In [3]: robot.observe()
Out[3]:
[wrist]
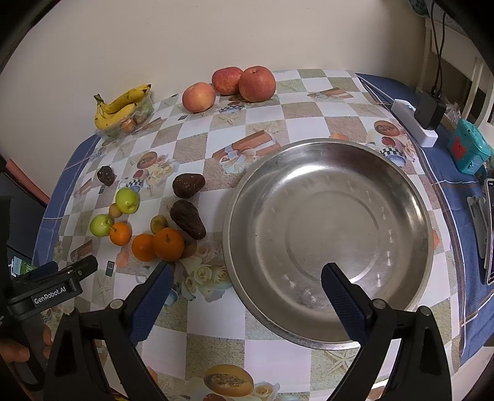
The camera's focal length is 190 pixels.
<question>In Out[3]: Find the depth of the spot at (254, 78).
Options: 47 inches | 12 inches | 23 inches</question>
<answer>12 inches</answer>
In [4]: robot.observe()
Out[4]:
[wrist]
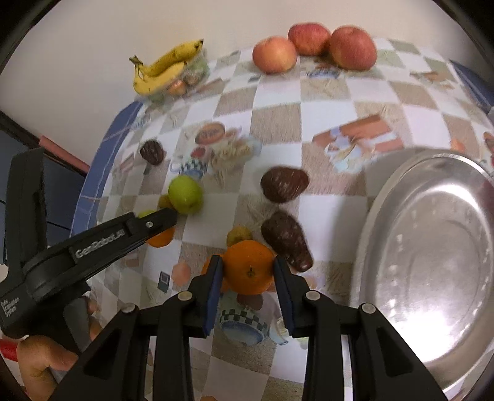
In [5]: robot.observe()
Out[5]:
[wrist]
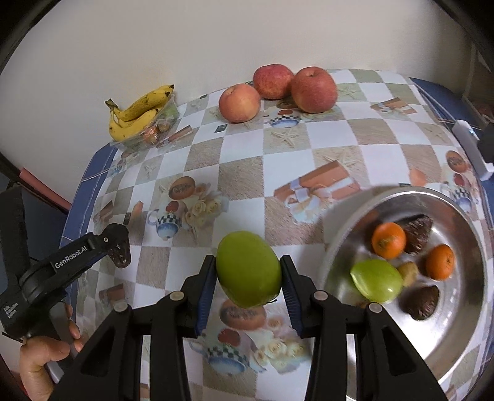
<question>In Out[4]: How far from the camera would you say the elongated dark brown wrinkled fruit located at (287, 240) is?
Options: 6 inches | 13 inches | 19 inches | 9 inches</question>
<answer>6 inches</answer>
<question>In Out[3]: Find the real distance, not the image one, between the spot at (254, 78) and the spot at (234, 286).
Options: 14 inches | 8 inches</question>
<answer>14 inches</answer>
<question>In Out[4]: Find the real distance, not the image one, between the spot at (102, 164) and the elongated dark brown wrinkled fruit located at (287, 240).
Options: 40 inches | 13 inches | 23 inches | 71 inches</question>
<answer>23 inches</answer>
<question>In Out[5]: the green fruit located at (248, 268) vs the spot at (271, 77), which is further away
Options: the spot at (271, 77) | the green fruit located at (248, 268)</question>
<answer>the spot at (271, 77)</answer>
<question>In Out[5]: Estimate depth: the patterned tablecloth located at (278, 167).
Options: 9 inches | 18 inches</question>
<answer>9 inches</answer>
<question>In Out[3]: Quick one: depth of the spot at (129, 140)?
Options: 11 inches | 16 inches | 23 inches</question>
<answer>16 inches</answer>
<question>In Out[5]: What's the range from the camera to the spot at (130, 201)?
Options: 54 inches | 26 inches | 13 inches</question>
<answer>13 inches</answer>
